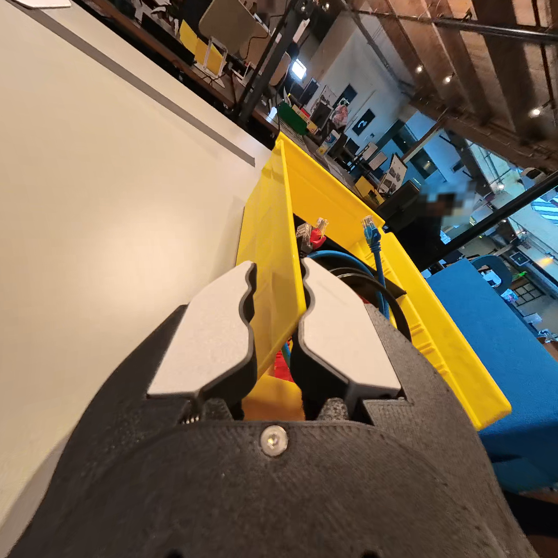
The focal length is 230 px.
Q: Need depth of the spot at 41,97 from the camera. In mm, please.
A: approximately 216 millimeters
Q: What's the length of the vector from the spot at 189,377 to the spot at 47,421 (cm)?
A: approximately 9.0 centimeters
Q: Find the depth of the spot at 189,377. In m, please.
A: approximately 0.067 meters
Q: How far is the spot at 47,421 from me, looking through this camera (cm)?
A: approximately 10.2 centimeters
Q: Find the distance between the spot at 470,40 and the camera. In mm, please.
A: approximately 4112 millimeters
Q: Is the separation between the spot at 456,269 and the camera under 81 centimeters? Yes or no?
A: yes
